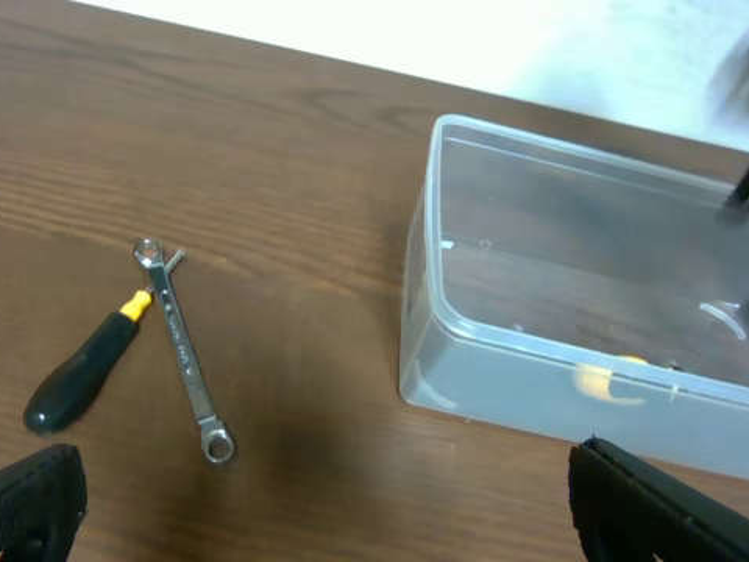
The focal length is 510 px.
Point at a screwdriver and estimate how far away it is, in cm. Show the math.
Location: (67, 391)
Edges: (30, 430), (138, 321)
Size in the image = sqrt((138 - 30)^2 + (430 - 321)^2) = 153 px
Real size: about 8.2 cm
Depth = focal length * real size / size in the image = 510 * 8.2 / 153 = 27.3 cm
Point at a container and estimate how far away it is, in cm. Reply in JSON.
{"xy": [581, 228], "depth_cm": 39.1}
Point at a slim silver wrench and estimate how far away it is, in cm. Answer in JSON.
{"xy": [147, 250], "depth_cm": 35.7}
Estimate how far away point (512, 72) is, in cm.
58.3
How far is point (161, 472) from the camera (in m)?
0.26
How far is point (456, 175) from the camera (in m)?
0.37
